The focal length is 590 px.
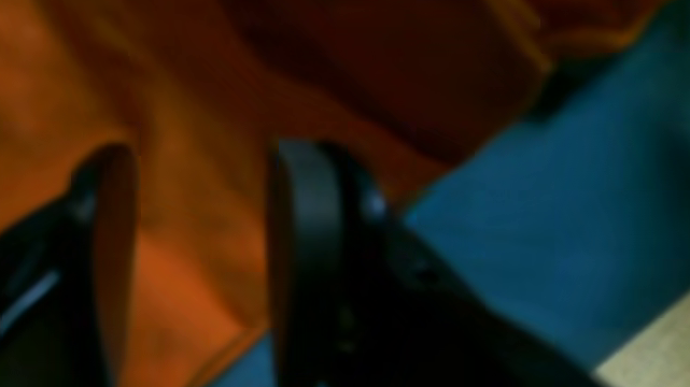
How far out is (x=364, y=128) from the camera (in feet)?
0.646

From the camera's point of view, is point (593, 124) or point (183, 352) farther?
point (593, 124)

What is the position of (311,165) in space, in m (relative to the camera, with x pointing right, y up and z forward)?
(-0.006, 0.004, 0.096)

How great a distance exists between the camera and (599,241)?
22.1 centimetres

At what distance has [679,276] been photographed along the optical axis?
9.13 inches

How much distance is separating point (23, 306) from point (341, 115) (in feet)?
0.451

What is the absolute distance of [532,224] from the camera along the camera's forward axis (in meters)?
0.214

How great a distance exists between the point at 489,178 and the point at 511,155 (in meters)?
0.012

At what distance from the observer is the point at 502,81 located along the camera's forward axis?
0.189m

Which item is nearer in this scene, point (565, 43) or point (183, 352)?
point (183, 352)

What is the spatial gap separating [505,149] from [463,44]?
0.047 meters

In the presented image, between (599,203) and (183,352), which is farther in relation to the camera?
(599,203)

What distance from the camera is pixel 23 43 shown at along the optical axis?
0.160 metres

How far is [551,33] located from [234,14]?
0.103 m

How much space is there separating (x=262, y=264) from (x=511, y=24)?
100 mm

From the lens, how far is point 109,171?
0.096 metres

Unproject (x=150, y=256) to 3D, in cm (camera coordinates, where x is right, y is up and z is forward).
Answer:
(-6.0, -1.9, 17.3)

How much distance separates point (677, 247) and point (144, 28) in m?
0.197

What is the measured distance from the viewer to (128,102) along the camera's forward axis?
17.7cm

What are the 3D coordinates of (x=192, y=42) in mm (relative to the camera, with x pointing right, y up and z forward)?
(-48, 47, 181)

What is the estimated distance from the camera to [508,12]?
0.590 ft
